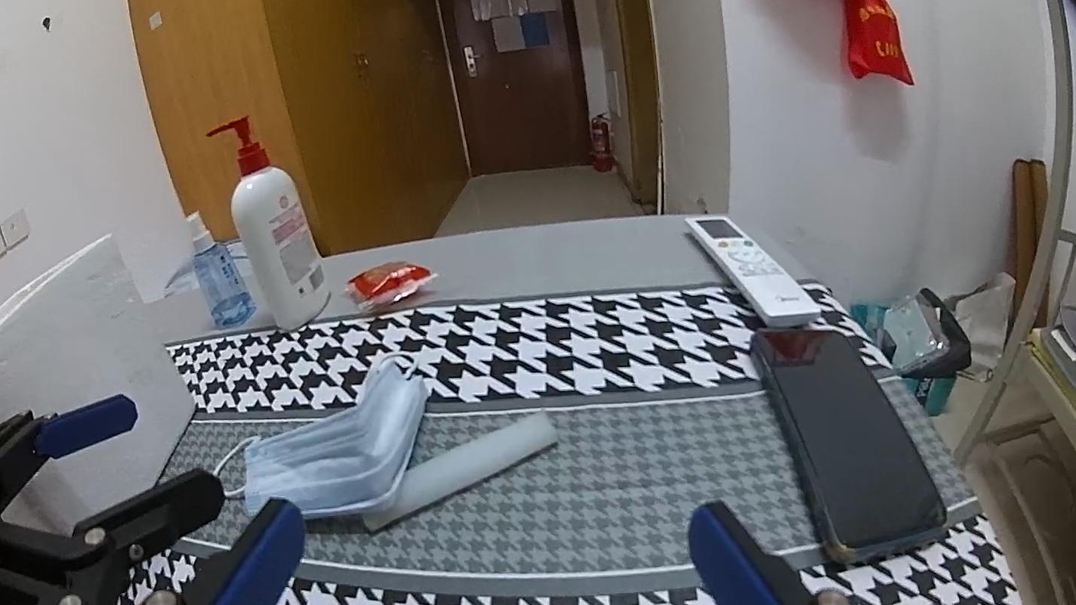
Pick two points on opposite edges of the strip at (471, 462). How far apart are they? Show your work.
True span: about 10.7 cm
Endpoints: (361, 515), (553, 424)
Span in pixels = sqrt((553 - 361)^2 + (515 - 424)^2) = 212 px
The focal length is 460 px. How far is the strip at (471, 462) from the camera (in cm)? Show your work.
Depth = focal length * true span / span in pixels = 460 * 10.7 / 212 = 23.2 cm
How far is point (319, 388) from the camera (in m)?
0.318
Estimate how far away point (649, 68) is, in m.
2.061
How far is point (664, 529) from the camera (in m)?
0.188
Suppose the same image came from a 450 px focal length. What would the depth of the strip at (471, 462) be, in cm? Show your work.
Depth = focal length * true span / span in pixels = 450 * 10.7 / 212 = 22.7 cm
